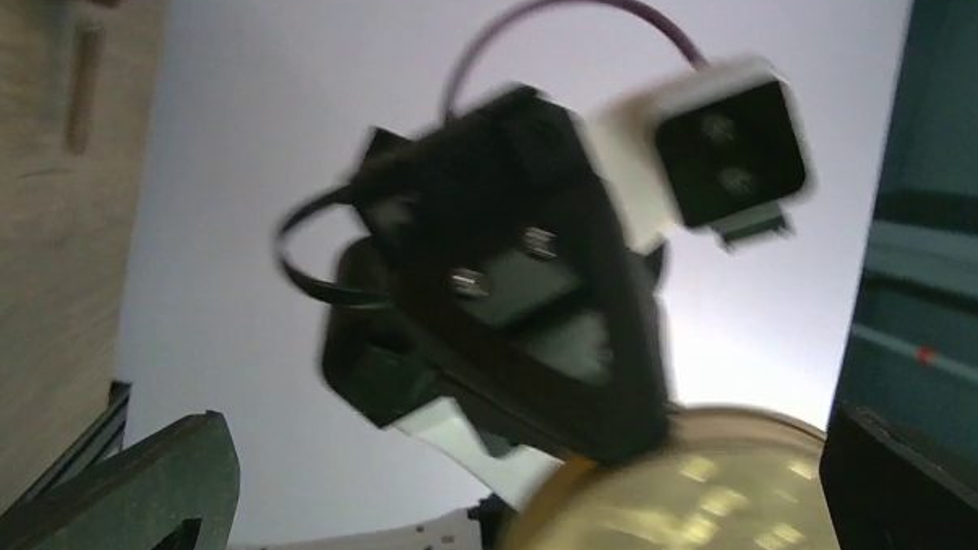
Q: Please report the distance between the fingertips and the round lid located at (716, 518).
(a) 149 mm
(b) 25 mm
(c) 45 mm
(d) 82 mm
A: c
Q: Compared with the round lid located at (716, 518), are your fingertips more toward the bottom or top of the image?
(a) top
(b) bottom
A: a
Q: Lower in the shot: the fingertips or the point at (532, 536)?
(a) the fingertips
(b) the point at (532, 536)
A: b
